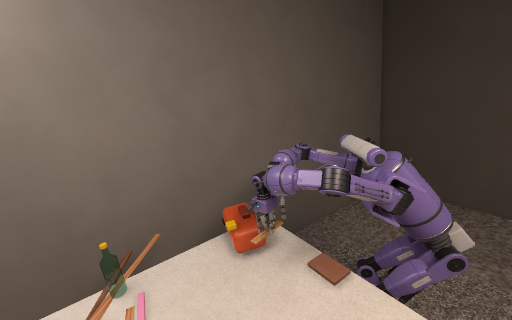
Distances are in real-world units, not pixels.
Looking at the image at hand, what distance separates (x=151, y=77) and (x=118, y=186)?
2.505ft

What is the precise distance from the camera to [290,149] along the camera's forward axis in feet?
4.381

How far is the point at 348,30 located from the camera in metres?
2.559

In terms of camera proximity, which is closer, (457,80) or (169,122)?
(169,122)

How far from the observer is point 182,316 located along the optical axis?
3.174ft

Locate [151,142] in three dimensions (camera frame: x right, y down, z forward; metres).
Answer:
(-0.730, -0.122, 1.684)

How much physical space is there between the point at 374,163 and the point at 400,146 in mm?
2538

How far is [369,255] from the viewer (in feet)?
7.194

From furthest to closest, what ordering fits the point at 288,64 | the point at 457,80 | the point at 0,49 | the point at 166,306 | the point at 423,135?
the point at 423,135 → the point at 457,80 → the point at 288,64 → the point at 0,49 → the point at 166,306

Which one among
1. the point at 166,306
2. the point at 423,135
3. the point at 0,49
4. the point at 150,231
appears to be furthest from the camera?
the point at 423,135

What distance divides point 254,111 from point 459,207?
257.4 cm

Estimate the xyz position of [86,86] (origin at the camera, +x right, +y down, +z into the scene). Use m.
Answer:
(-1.005, -0.436, 1.430)

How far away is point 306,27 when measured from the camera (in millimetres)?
2246

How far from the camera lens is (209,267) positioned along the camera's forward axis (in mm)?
1217

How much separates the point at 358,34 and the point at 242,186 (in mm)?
2105

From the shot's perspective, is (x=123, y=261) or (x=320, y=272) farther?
(x=123, y=261)

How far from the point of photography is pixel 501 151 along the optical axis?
2.328 metres

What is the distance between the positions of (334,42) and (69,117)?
7.809ft

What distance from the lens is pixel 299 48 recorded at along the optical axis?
7.367 feet

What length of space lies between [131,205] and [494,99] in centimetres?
329.5

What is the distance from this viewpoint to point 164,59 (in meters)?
1.634

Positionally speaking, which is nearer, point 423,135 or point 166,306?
point 166,306

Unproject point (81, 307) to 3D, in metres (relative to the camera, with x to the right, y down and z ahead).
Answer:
(-0.780, 0.659, 1.077)
